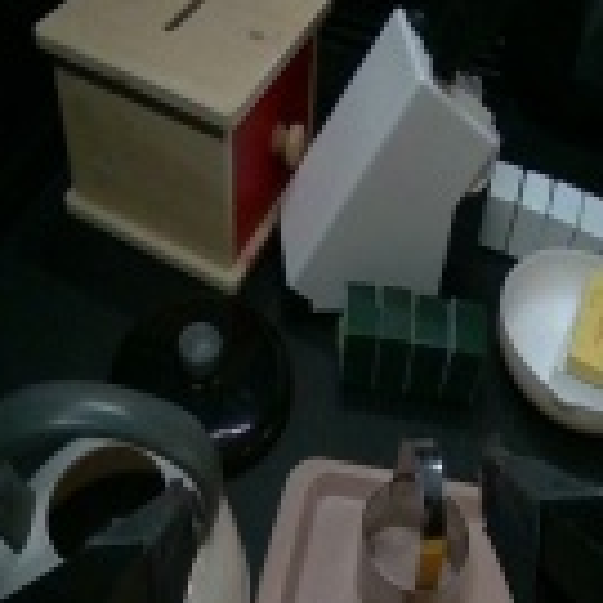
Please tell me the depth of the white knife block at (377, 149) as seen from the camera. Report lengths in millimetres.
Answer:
402 mm
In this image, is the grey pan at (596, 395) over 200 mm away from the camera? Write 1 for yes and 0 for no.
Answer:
1
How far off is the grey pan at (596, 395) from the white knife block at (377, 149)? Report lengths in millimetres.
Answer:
170 mm
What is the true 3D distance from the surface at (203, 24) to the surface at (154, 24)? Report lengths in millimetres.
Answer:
30 mm
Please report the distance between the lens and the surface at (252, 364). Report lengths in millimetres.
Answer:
418 mm
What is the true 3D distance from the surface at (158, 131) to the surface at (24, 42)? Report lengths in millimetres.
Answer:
137 mm
